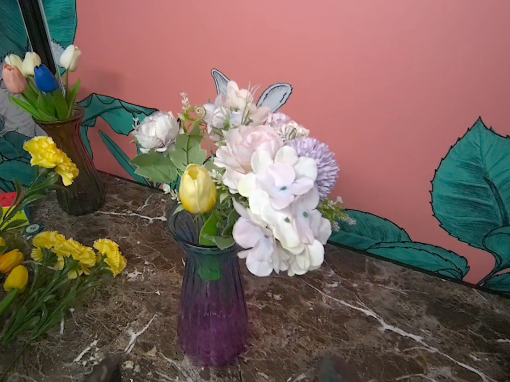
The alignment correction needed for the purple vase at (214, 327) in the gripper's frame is 7mm left and 228mm down.
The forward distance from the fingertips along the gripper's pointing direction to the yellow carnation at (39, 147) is 313mm.
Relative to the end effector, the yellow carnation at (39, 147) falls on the left.
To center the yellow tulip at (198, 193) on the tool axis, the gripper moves 18mm left and 27mm down.
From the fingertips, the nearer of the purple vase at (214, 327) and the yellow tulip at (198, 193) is the yellow tulip.
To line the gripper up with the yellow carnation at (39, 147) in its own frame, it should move 231mm left and 38mm down.
